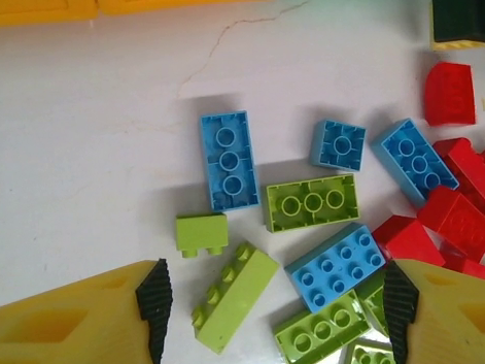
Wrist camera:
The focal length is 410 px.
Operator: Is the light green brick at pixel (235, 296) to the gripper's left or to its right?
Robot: Should be left.
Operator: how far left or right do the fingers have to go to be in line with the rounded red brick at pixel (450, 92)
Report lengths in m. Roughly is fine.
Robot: Roughly 0.14 metres right.
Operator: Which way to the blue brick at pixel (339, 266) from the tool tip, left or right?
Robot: Right!
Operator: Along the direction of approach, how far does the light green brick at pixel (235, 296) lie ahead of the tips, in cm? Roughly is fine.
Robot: 11 centimetres in the pointing direction.
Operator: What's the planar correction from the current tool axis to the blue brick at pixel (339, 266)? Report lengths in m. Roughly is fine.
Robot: It's 0.05 metres right and 0.13 metres down in the gripper's frame.
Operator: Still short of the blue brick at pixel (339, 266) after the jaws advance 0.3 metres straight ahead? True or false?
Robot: False.
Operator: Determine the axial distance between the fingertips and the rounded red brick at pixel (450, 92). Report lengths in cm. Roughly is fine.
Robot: Looks like 22 centimetres.
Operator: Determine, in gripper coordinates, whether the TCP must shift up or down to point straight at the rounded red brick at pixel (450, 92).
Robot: Go down.
